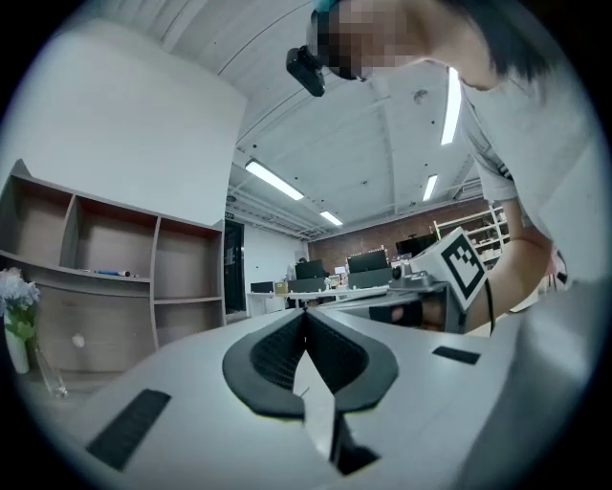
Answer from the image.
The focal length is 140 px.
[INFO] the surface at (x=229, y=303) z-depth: 11 feet.
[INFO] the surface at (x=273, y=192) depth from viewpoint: 10 feet.
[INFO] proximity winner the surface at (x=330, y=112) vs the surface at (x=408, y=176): The surface at (x=330, y=112).
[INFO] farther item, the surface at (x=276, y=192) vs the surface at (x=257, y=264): The surface at (x=257, y=264).
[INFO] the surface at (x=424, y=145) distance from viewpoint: 6 feet.
